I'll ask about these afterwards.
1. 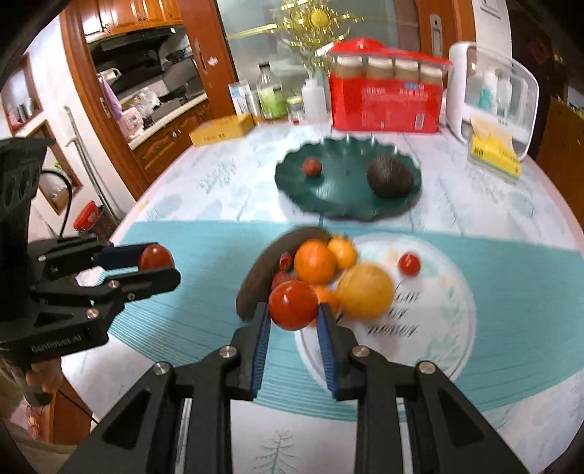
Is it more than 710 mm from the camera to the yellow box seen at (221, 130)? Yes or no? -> no
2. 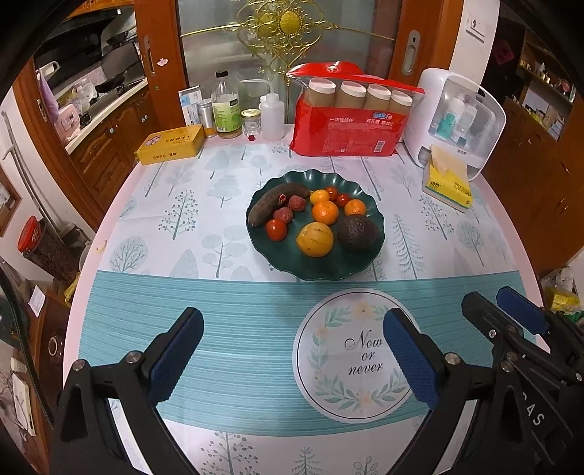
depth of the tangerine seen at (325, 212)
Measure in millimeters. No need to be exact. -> 368 mm
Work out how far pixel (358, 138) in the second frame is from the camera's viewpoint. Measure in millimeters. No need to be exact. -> 472 mm
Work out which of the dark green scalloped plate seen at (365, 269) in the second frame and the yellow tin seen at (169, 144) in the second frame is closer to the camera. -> the dark green scalloped plate
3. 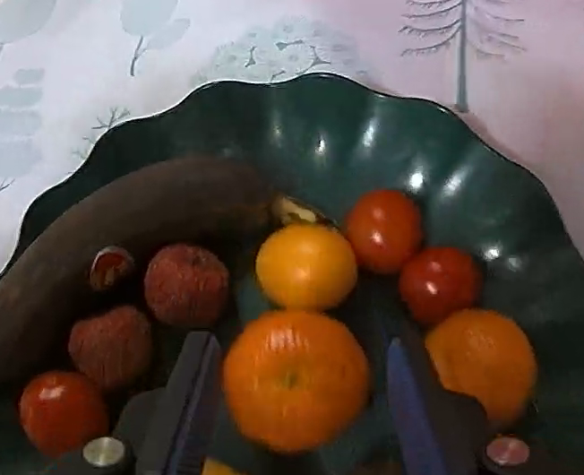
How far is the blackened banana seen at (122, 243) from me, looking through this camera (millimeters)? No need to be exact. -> 192 mm
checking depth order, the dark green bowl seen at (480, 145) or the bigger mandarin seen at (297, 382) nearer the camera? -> the bigger mandarin
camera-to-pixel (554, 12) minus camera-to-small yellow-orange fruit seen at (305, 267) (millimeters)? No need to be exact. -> 59 mm
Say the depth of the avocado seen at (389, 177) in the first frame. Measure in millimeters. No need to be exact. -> 269 mm
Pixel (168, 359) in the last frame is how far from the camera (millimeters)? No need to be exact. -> 204 mm
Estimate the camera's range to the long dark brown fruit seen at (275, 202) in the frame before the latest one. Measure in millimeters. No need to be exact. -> 380 mm
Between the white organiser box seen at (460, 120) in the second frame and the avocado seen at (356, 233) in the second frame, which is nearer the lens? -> the avocado
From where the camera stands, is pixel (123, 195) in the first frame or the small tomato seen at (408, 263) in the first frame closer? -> the small tomato seen at (408, 263) in the first frame
